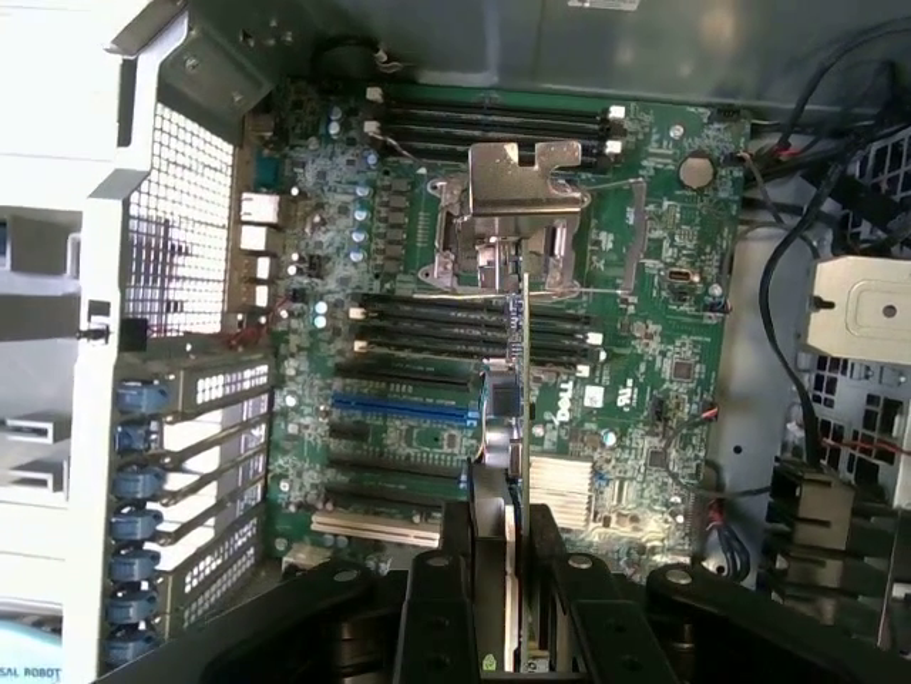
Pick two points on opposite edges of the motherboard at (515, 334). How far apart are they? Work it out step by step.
Real size ≈ 28.7 cm
Edges: (273, 320), (720, 347)
Size in pixels = √((720 - 273)² + (347 - 320)²) = 448 px
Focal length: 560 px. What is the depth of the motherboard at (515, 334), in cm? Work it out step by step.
Depth = focal length · real size / size in pixels = 560 · 28.7 / 448 = 35.9 cm
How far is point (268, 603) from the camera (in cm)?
9.1
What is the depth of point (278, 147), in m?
0.362
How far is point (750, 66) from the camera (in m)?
0.286
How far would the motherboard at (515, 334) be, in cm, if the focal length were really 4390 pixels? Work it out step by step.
Depth = focal length · real size / size in pixels = 4390 · 28.7 / 448 = 281.2 cm
